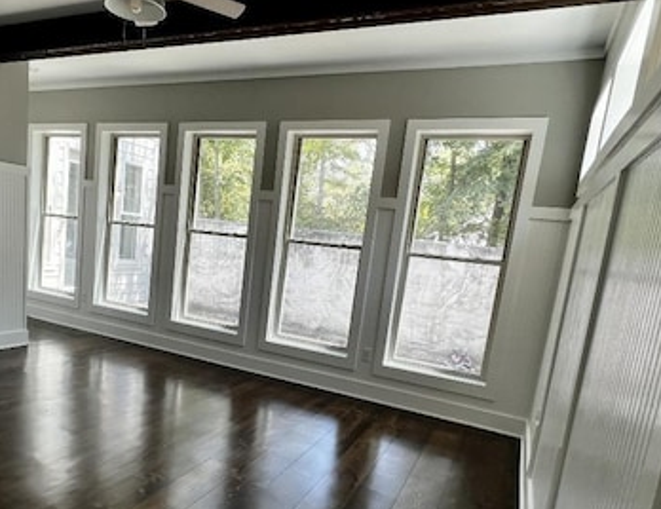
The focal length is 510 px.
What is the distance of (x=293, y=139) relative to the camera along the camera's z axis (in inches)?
184

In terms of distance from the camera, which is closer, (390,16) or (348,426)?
(390,16)

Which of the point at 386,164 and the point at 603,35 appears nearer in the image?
the point at 603,35

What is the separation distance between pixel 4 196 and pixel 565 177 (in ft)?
15.0

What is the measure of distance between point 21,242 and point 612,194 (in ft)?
15.3

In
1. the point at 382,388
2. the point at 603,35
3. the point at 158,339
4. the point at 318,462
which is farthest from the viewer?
the point at 158,339

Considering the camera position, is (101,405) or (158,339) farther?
(158,339)

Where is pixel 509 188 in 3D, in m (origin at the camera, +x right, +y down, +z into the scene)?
(1.26, -0.45, 4.14)

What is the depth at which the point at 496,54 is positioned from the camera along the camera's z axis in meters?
4.03

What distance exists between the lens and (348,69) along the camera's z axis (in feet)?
14.7

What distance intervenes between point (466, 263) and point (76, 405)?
3125 millimetres

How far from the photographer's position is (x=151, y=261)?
5.29 meters

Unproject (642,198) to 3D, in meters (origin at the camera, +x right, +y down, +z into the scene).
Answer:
(0.76, -0.12, 1.47)

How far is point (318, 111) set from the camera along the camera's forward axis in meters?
4.58

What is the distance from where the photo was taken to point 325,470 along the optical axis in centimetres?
288

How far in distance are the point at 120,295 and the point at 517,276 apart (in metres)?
4.03

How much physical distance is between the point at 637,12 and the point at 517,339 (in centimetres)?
213

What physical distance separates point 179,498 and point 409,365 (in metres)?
2.44

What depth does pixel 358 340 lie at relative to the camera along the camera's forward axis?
173 inches

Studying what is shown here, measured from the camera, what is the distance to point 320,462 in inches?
117

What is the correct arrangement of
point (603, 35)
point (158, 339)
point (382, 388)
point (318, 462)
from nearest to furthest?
point (318, 462)
point (603, 35)
point (382, 388)
point (158, 339)

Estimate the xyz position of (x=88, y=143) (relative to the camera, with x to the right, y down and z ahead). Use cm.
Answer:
(-274, -124, 548)

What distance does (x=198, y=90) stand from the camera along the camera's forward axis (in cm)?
502
